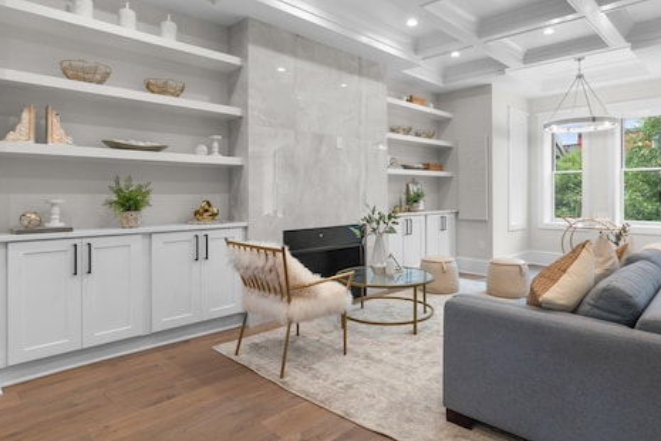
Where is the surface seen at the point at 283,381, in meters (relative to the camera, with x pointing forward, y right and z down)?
(2.85, -0.29, 1.03)

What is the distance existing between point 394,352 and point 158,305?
1.89 metres

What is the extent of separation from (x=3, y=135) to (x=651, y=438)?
13.4ft

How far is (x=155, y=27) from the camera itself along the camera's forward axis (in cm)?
374

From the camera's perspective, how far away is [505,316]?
1969mm

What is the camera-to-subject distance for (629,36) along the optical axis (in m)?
4.41

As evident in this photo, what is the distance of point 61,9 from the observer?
10.8 feet

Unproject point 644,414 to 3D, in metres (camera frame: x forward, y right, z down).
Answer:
(1.59, 1.19, 0.73)

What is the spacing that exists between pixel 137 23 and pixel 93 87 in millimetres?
840

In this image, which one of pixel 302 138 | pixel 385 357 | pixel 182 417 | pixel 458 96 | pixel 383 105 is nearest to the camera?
pixel 182 417

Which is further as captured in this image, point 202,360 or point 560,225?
point 560,225

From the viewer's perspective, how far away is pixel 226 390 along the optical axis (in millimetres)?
2784

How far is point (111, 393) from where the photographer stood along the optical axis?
9.22 ft

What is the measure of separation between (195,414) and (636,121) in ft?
22.7

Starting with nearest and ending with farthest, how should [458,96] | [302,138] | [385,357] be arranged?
[385,357]
[302,138]
[458,96]

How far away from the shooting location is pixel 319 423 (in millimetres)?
2357

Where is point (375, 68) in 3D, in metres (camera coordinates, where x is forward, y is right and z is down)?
(5.20, 0.58, -1.92)

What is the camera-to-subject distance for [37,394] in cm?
281

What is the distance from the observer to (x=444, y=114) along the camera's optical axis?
650 centimetres

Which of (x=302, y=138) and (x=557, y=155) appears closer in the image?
(x=302, y=138)

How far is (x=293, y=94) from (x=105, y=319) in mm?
2585

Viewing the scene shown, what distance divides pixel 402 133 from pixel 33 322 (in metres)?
4.65

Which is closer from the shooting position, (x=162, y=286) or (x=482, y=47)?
(x=162, y=286)
